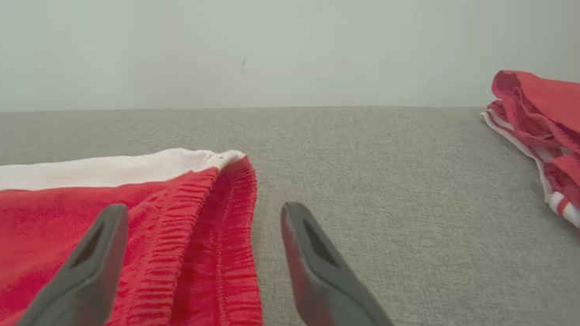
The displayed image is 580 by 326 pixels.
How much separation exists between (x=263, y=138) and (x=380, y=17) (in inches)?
10.88

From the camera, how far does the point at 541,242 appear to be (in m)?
0.226

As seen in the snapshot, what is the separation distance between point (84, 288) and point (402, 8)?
522mm

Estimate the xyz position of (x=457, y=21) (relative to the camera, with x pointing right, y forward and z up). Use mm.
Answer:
(195, 523, 167)

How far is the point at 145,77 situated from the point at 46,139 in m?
0.260

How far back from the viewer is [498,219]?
24.2 centimetres

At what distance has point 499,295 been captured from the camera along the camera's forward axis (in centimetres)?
19.3

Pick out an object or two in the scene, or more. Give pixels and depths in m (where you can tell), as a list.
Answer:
- elastic waistband (199, 261)
- table (446, 217): 0.242 m

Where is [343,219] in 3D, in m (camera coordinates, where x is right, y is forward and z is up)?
(0.031, 0.236, -0.034)

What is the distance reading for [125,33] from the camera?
53.4 cm

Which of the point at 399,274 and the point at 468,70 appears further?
the point at 468,70

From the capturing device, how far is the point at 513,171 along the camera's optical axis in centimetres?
29.1

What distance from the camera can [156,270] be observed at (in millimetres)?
136

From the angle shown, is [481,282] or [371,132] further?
[371,132]

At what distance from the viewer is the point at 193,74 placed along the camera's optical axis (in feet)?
1.836

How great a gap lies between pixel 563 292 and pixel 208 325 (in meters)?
0.167

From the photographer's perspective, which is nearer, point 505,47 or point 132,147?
point 132,147

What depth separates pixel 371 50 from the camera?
1.775 ft
